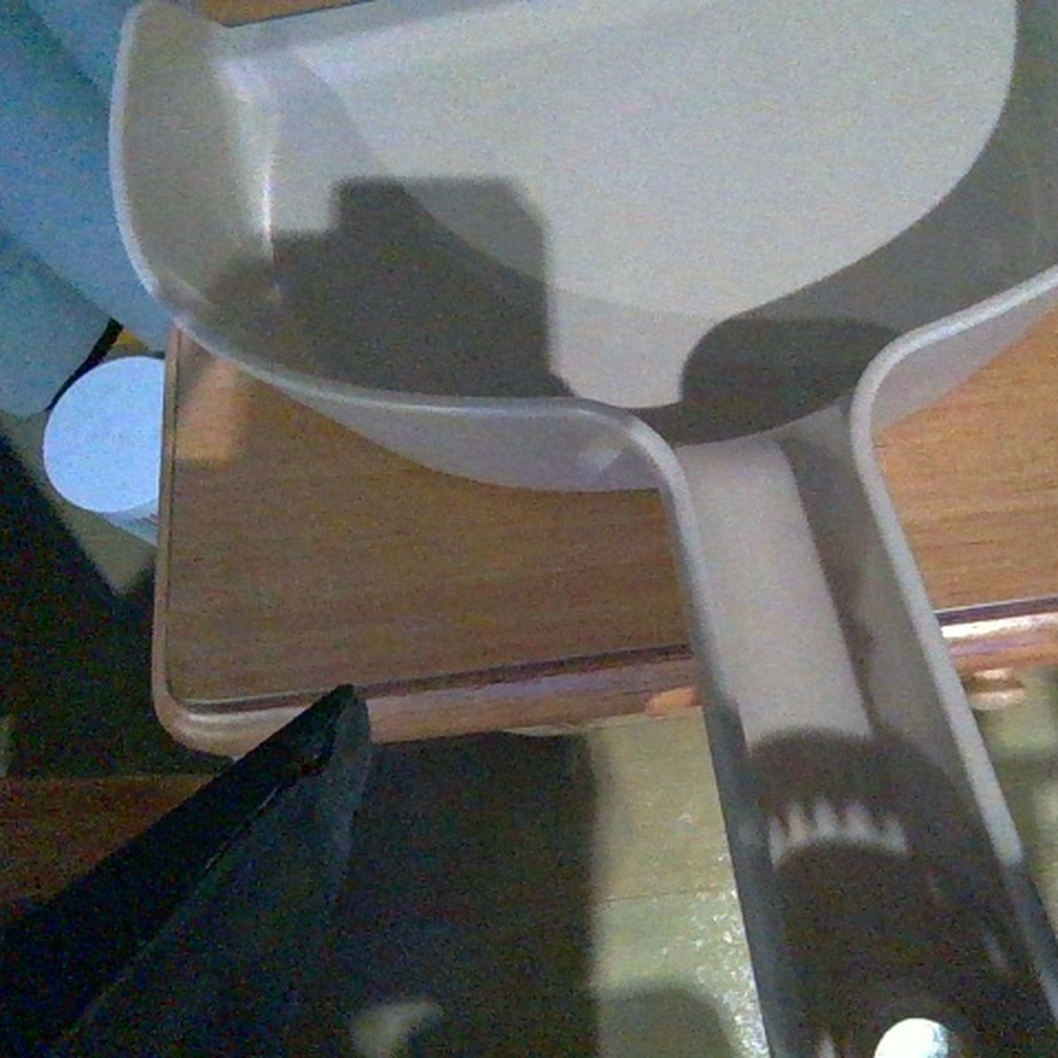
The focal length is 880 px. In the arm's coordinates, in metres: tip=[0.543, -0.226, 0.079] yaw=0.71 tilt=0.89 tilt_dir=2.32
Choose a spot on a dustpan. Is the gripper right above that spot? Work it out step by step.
Dustpan: at (598, 179)
Spot straight below the gripper: (714, 726)
Gap right in the image ≈ -0.023 m
Gap up in the image ≈ 0.145 m
Image right, in the arm's axes = (cos(yaw), sin(yaw)) = (cos(0.71), sin(0.71)) = (0.758, 0.652)
Image up, in the arm's axes = (-sin(yaw), cos(yaw)) = (-0.652, 0.758)
Move = gap right × image right + gap up × image up = -0.023 × (0.758, 0.652) + 0.145 × (-0.652, 0.758) = (-0.112, 0.095) m
Goal = tip + move = (0.543, -0.226) + (-0.112, 0.095) = (0.431, -0.131) m
Length of the move = √((-0.112)² + 0.095²) = 0.147 m
Lined up (within 0.02 m)? 0.147 ≥ 0.02, so no
